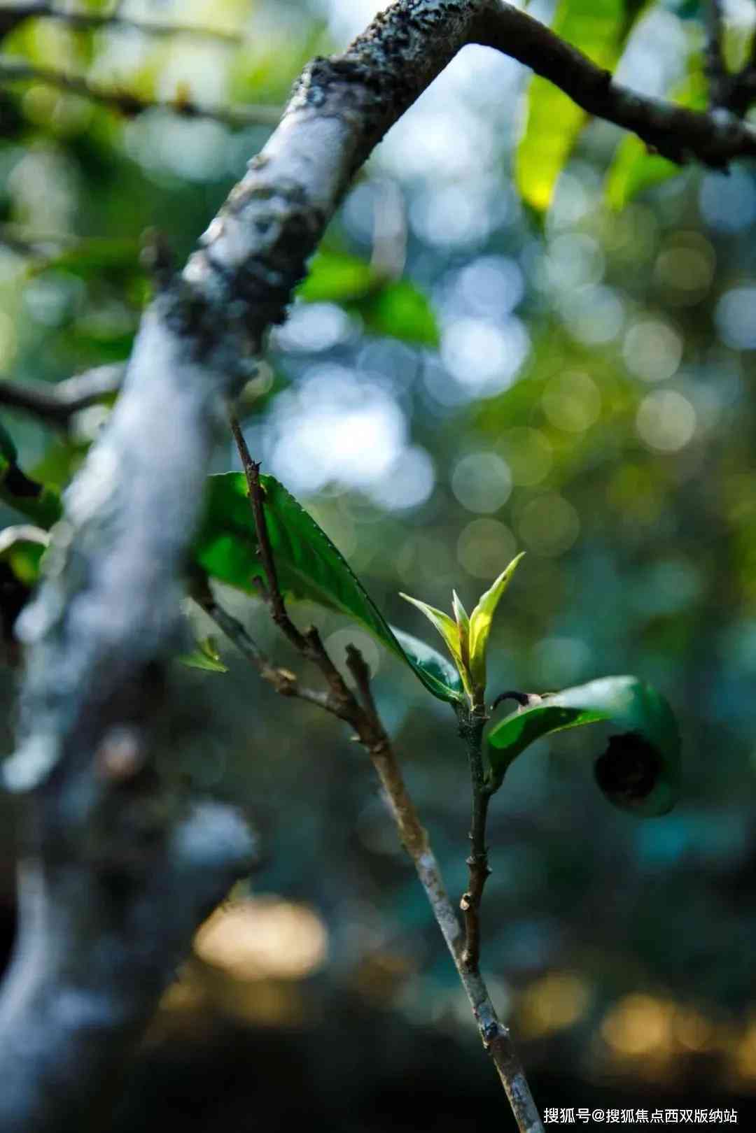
Along the camera's viewing axis, the dark spot on leaf at [628, 768] is 289 mm out.
The depth of the thin twig at [477, 838] is 269 mm.
The camera is separated from the green sprout at [470, 632] by 304 mm.
The point at [134, 817] sits 197 mm from the camera.
Measured from the camera, the glossy green leaf at [302, 568] is 312 mm away.
